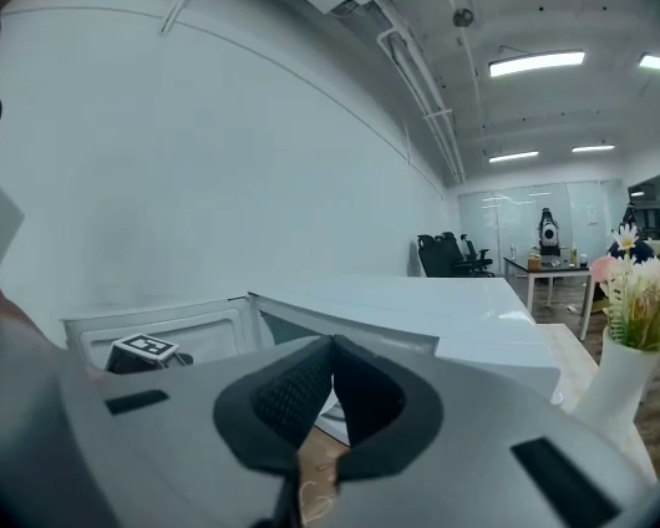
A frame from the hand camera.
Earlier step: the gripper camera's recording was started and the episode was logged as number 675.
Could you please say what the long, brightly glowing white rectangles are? They are ceiling lights.
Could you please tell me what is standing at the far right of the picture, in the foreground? It is a vase holding flowers.
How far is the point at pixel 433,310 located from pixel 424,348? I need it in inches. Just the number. 2.5
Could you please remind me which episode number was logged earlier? The episode was logged as number 675.
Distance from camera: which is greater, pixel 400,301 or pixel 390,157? pixel 390,157
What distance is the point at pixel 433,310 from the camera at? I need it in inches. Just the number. 8.0
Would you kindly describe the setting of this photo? It looks like an indoor office or lab space with pale walls and ceiling lights.
